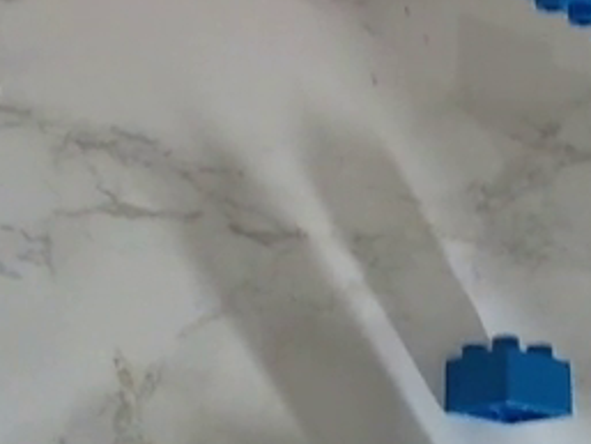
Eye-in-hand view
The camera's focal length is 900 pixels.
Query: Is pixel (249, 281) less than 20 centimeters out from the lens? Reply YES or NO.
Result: NO
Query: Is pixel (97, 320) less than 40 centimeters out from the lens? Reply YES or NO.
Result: YES
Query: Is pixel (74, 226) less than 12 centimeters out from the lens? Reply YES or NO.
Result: NO
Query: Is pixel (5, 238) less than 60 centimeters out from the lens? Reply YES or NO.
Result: YES
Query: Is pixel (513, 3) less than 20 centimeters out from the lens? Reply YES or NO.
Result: NO
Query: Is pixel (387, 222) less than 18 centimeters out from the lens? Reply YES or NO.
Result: NO
